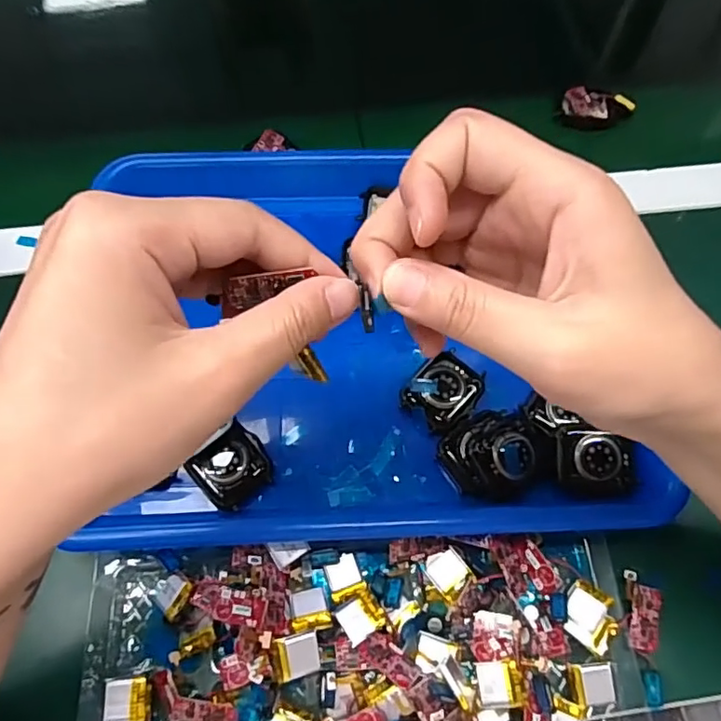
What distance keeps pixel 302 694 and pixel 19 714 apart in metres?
0.142

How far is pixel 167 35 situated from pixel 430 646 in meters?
1.298

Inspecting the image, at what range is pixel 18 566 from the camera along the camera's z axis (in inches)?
5.65

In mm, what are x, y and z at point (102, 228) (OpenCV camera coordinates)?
(-60, -31, 132)

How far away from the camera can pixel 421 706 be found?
0.253 metres

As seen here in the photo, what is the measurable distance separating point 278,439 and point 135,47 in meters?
1.240

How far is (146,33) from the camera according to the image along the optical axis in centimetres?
119.7

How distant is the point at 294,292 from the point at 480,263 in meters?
0.070

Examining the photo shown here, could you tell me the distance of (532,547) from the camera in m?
0.293

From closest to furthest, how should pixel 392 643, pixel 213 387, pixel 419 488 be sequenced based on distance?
pixel 213 387 < pixel 392 643 < pixel 419 488

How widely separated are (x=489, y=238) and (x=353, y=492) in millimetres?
165

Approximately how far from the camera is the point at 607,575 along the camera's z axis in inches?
11.33

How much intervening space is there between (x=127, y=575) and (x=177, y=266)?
0.697 ft

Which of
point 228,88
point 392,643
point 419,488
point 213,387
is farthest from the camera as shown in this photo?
point 228,88

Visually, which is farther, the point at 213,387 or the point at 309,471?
the point at 309,471

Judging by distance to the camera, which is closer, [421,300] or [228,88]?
[421,300]

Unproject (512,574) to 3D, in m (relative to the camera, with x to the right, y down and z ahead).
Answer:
(0.077, 0.108, 0.286)

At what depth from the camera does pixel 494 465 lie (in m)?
0.287

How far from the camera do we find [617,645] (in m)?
0.277

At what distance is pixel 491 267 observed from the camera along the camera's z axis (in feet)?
0.647

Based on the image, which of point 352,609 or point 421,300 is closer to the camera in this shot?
point 421,300

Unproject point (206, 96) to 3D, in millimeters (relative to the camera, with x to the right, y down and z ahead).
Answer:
(-330, -565, 1210)

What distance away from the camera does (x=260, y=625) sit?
0.263 metres
